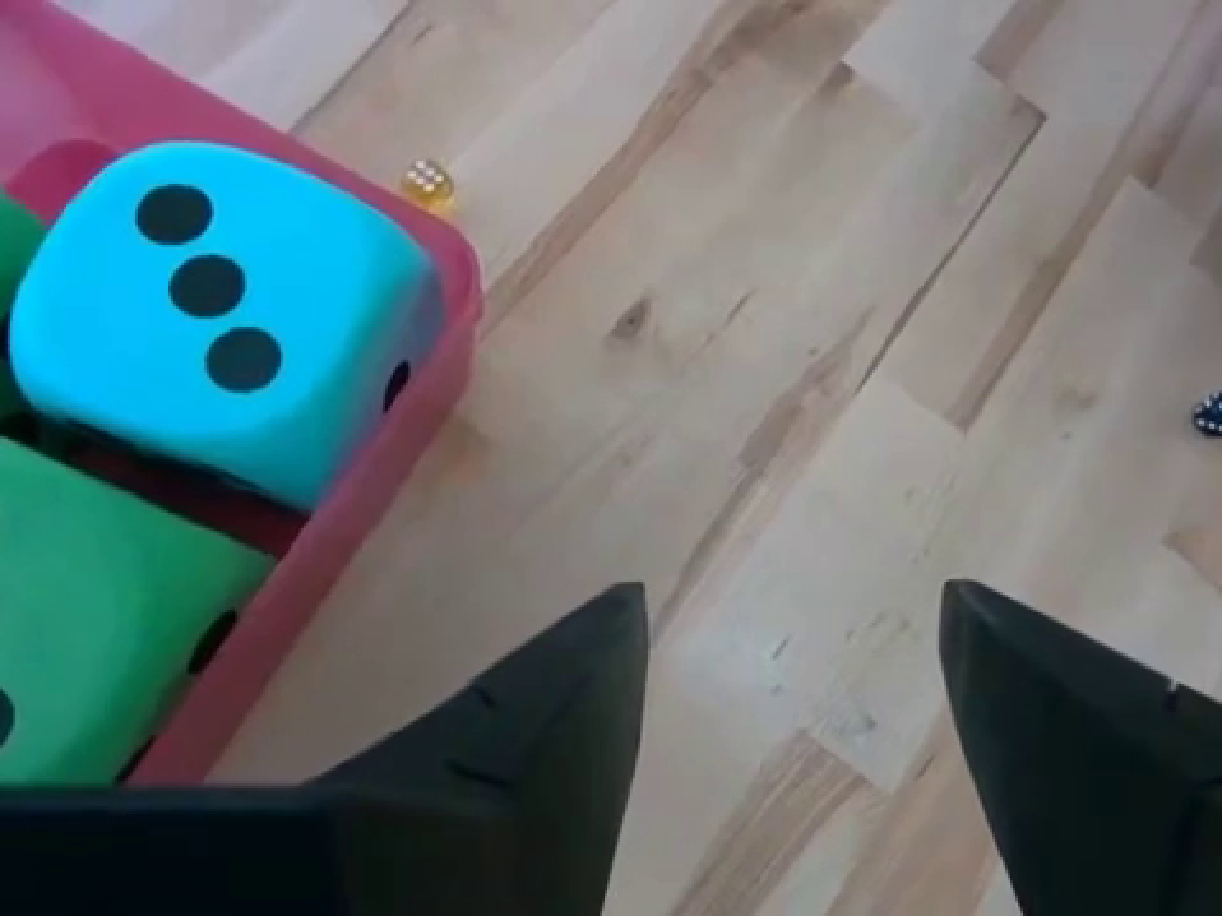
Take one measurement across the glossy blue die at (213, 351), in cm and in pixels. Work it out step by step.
Real size: about 8.0 cm
Opposite edges: (173, 458), (285, 165)
Size in pixels = sqrt((285 - 173)^2 + (458 - 165)^2) = 314 px
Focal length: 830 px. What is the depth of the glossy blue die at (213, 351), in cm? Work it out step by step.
Distance from the camera = focal length * real size / size in pixels = 830 * 8.0 / 314 = 21.1 cm
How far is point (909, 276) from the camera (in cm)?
33.3
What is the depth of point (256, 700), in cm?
25.3
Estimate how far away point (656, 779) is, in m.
0.268
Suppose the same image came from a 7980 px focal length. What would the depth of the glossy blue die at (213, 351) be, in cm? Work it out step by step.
Distance from the camera = focal length * real size / size in pixels = 7980 * 8.0 / 314 = 203.3 cm
